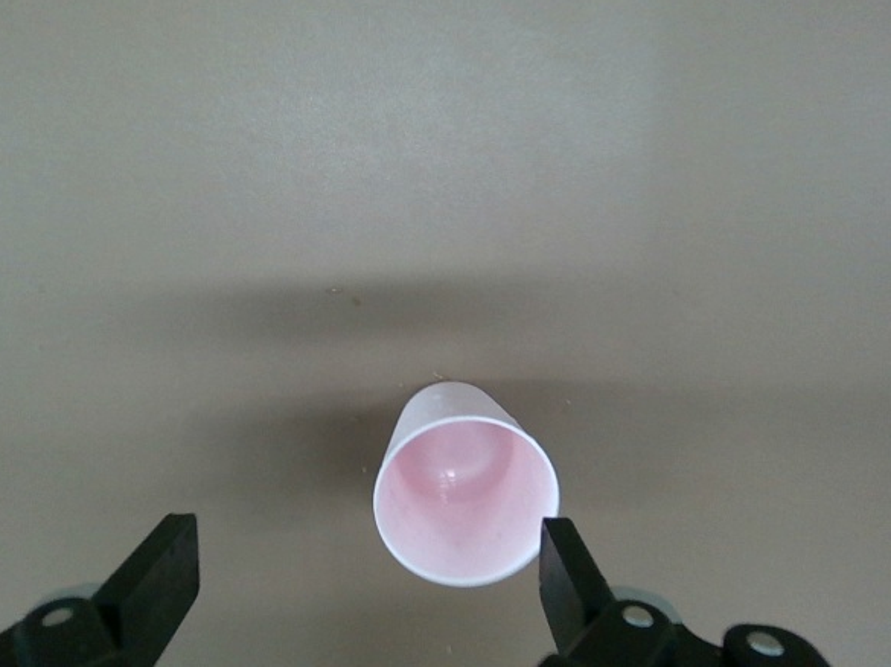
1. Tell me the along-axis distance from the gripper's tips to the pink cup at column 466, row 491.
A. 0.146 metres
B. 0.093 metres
A
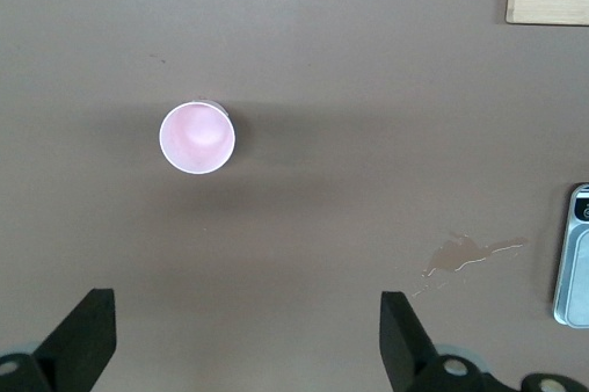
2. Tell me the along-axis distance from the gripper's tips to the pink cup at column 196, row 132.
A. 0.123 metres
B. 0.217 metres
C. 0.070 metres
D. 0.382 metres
D
